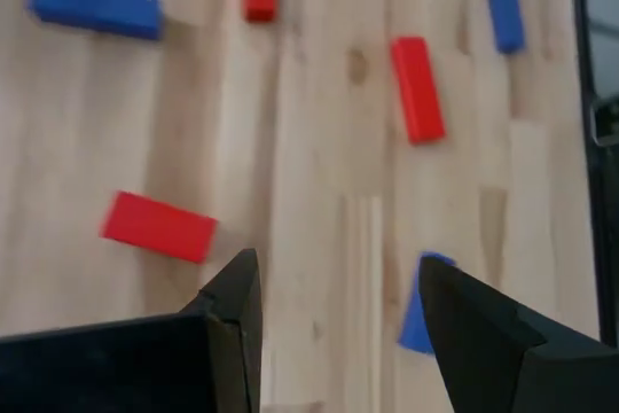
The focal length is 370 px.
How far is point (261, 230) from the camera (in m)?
0.270
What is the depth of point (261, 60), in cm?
28.8
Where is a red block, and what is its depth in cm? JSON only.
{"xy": [147, 224], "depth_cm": 22.3}
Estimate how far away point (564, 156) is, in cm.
37.2
